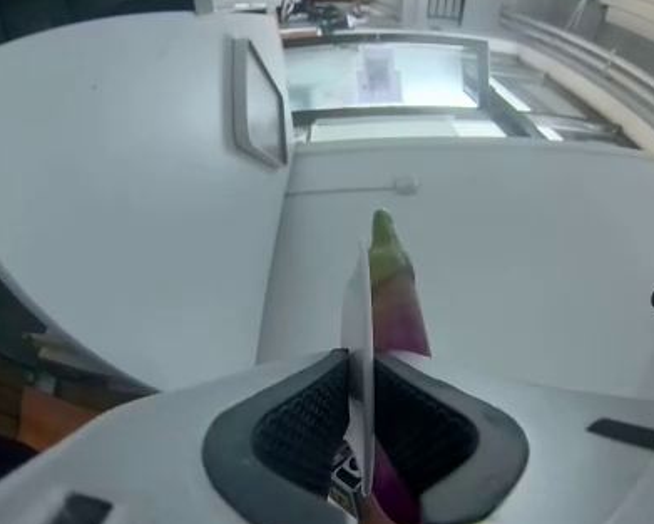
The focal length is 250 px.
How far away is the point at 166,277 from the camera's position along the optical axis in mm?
294

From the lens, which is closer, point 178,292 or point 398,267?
point 398,267

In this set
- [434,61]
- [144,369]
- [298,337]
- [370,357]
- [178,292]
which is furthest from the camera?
[434,61]

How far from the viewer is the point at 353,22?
282.1 cm

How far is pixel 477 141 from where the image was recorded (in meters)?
1.167

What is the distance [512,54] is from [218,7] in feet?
17.486

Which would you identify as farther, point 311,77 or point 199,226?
point 311,77

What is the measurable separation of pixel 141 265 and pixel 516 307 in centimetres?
98.4

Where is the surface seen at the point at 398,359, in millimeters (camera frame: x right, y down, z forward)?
(28, 39, 96)

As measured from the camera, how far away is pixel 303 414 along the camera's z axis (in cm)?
8.2

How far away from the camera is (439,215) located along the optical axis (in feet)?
3.141

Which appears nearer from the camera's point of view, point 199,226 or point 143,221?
point 143,221

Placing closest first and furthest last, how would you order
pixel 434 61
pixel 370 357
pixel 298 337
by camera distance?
1. pixel 370 357
2. pixel 298 337
3. pixel 434 61

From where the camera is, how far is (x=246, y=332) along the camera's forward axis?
556 millimetres

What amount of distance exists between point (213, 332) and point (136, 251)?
0.669 feet

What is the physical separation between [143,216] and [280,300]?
0.620m

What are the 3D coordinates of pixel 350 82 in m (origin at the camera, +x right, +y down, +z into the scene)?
(0.180, -1.511, 1.806)

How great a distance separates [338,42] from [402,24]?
3451mm

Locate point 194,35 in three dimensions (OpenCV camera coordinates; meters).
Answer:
(-0.234, -0.367, 0.300)

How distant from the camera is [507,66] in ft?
9.350

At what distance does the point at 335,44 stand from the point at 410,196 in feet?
4.764

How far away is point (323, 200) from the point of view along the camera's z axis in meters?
1.053

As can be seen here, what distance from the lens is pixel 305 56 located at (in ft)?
5.179
